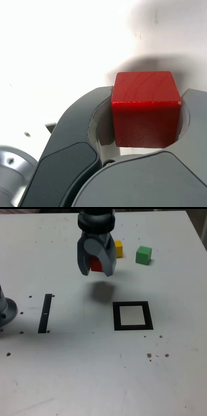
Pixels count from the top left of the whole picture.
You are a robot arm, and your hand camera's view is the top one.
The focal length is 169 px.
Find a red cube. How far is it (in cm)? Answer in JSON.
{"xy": [146, 107], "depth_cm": 9.5}
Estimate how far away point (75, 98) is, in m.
0.215
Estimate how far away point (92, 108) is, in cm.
9.6
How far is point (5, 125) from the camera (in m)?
0.257
